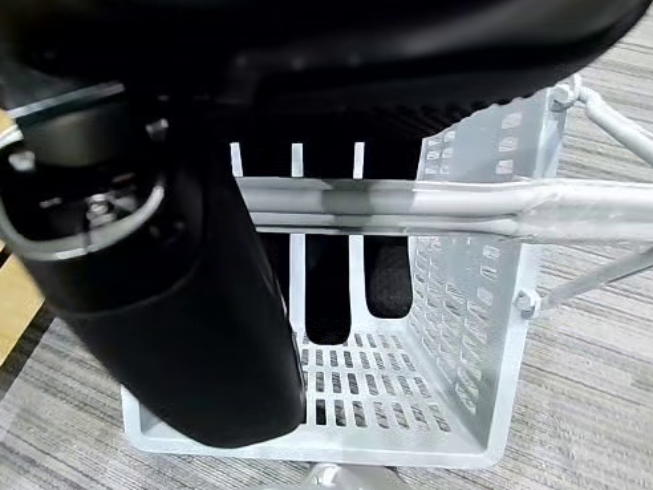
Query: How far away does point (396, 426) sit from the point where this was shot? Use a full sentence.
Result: Point (396, 426) lies at roughly 26.9 cm from the camera.
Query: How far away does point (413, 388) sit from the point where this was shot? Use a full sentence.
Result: Point (413, 388) lies at roughly 30.8 cm from the camera.
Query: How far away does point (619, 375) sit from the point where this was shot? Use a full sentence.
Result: Point (619, 375) lies at roughly 59.9 cm from the camera.
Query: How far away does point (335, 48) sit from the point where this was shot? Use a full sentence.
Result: Point (335, 48) lies at roughly 4.7 cm from the camera.
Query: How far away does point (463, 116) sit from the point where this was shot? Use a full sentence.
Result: Point (463, 116) lies at roughly 7.5 cm from the camera.
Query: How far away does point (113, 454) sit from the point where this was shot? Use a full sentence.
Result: Point (113, 454) lies at roughly 58.7 cm from the camera.
